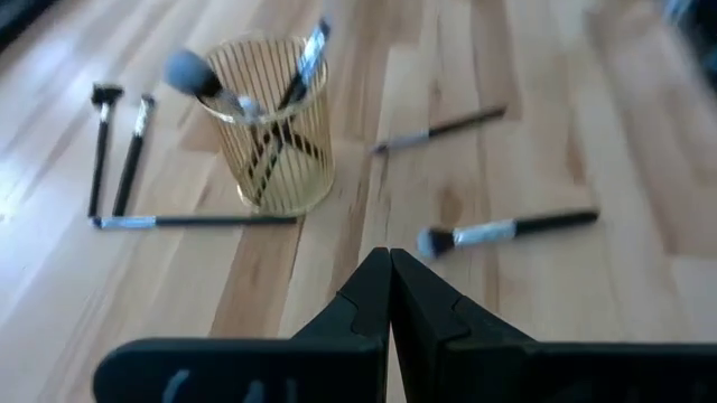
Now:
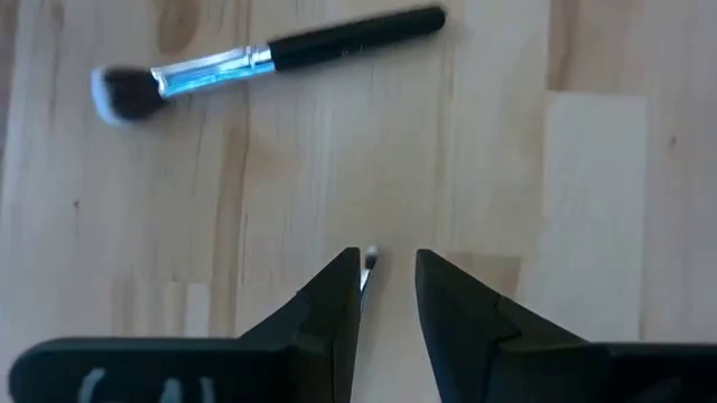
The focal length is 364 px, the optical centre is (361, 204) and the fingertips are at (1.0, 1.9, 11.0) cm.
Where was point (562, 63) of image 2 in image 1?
[670, 240]
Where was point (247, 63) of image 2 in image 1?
[498, 231]
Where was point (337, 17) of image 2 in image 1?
[538, 212]
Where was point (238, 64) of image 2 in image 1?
[494, 231]
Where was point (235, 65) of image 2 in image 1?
[492, 231]
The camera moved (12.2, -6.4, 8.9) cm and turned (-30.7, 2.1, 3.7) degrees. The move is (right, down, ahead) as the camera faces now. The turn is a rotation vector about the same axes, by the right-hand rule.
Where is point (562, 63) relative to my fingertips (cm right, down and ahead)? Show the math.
Match in image 1: (670, 240)
Lens distortion: small
With the camera's turn undone = (670, 240) rotated by (30.7, -2.1, -3.7) degrees = (676, 13)
Shift in x = 676 - 562 = 114 px
Pixels from centre = 676 - 361 = 315 px
Depth = (focal length * move right - pixels from centre * move ahead) / shift = (364 * 12.2 - 315 * 8.9) / 114 = (4440.8 - 2803.5) / 114 = 1637.3 / 114 = 14.4 cm
Right of the camera ~ 8.1 cm
Down from the camera ~ -5.7 cm
Offset = (right, down, depth) - fingertips = (8.1, -5.7, 14.4) - (1.0, 1.9, 11.0) = (7.1, -7.6, 3.4) cm
Between the fingers? no
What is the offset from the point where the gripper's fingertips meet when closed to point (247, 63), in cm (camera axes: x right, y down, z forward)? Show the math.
Match in image 1: (498, 231)
Lens distortion: small
With the camera's turn undone = (498, 231) rotated by (30.7, -2.1, -3.7) degrees = (493, 14)
Shift in x = 493 - 247 = 246 px
Pixels from centre = 493 - 361 = 132 px
Depth = (focal length * move right - pixels from centre * move ahead) / shift = (364 * 12.2 - 132 * 8.9) / 246 = (4440.8 - 1174.8) / 246 = 3266 / 246 = 13.3 cm
Right of the camera = (x - centre x) * depth / focal length = (247 - 361) * 13.3 / 364 = -4.2 cm
Down from the camera = (y - centre y) * depth / focal length = (63 - 204) * 13.3 / 364 = -5.2 cm
Offset = (right, down, depth) - fingertips = (-4.2, -5.2, 13.3) - (1.0, 1.9, 11.0) = (-5.2, -7.1, 2.3) cm
Between the fingers? no
